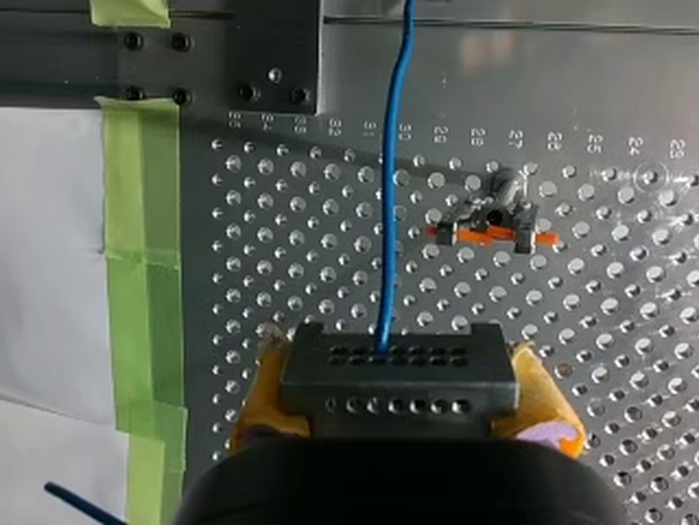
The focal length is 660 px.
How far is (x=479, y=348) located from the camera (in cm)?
13.2

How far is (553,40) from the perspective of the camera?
332 millimetres

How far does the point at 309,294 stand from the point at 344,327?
29mm

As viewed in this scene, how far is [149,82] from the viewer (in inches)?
15.55

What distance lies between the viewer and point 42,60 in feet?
1.371

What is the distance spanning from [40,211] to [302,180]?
17.7 centimetres

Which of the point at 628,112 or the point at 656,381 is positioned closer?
the point at 628,112

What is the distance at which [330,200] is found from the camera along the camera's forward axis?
0.381 metres

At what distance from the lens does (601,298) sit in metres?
0.351

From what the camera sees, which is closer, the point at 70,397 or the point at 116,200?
the point at 116,200

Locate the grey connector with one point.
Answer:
(398, 368)

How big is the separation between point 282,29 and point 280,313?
0.533 ft

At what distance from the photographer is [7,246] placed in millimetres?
447

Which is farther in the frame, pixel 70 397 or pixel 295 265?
pixel 70 397

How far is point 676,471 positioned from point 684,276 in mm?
112

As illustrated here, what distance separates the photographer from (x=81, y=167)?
41.9cm

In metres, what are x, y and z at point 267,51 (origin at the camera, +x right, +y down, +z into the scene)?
(-0.045, -0.116, 0.369)

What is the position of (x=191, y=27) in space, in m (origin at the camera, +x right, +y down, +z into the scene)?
(-0.089, -0.132, 0.381)
